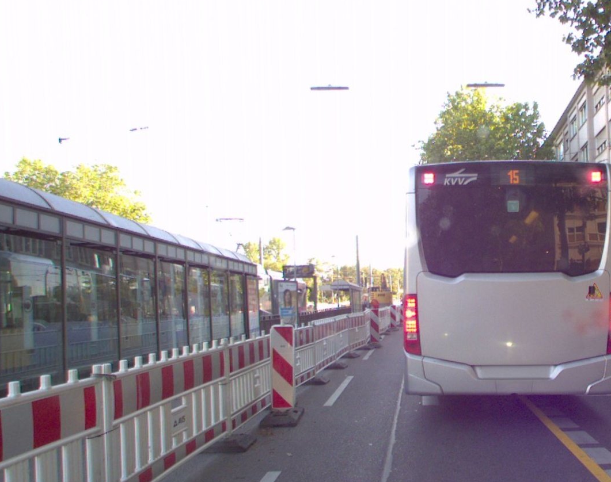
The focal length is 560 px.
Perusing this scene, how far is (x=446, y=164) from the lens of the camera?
6314 millimetres

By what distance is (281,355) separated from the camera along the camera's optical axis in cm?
725

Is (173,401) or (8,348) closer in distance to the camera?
(8,348)

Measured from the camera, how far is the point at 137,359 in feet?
14.5

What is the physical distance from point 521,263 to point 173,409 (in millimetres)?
3726

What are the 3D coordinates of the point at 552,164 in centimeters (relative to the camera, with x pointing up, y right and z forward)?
(89, 279, 593)

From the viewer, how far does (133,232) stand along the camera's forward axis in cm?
1045

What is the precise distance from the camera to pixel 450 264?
6.11 meters

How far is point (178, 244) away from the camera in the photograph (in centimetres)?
1249

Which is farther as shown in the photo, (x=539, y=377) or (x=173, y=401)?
(x=539, y=377)

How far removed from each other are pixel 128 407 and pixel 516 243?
4.08 metres

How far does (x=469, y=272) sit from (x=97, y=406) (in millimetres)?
4167

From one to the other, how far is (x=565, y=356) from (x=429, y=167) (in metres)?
2.64

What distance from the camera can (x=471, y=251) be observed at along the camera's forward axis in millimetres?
6025

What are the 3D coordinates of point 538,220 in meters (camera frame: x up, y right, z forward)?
(0.26, 2.60, 5.88)

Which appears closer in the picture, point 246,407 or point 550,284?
point 550,284

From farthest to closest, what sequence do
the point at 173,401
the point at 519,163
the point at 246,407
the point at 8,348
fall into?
1. the point at 246,407
2. the point at 519,163
3. the point at 173,401
4. the point at 8,348

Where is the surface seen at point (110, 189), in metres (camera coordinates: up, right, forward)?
(5.39, -20.50, 71.88)

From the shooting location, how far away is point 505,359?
230 inches

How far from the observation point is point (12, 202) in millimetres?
7536

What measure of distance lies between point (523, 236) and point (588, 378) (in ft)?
5.74

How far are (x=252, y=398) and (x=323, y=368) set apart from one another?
428 cm

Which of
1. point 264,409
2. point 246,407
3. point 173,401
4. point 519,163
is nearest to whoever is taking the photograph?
point 173,401
